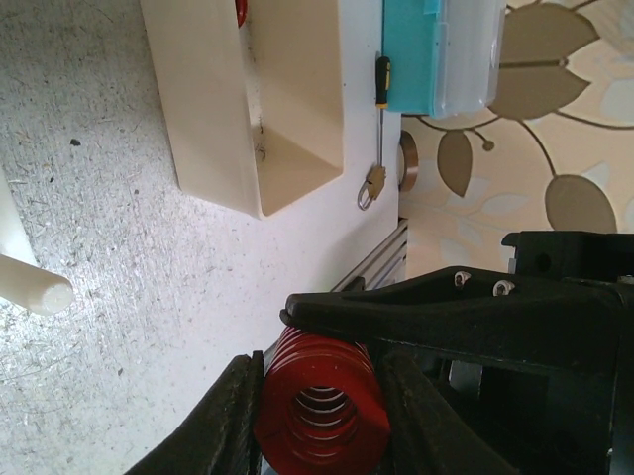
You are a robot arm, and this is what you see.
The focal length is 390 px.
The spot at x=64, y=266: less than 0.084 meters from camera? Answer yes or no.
No
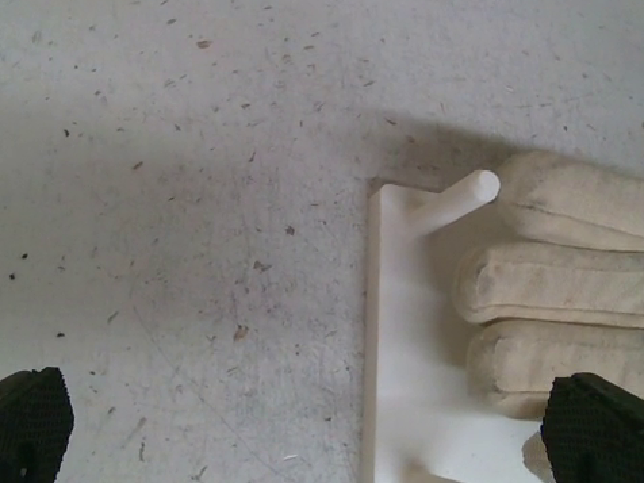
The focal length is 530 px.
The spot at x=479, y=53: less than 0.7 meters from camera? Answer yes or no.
Yes
